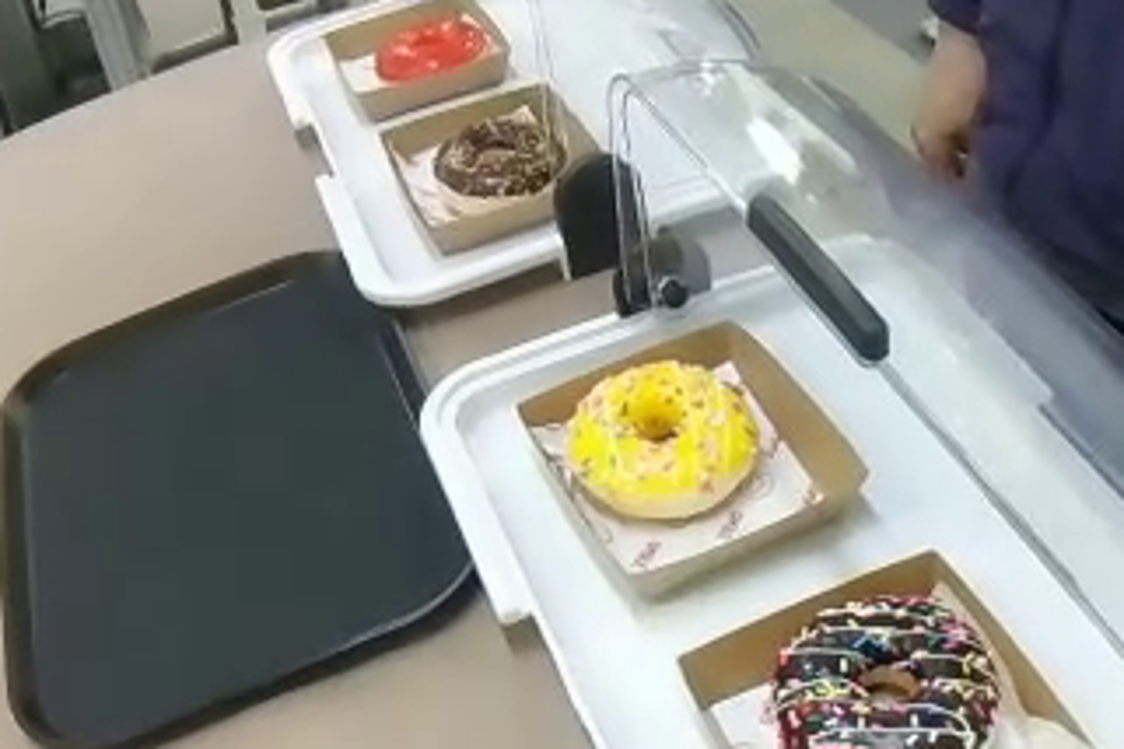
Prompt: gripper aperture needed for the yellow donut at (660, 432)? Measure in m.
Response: 0.094 m

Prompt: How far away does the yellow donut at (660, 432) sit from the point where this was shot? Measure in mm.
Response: 642 mm

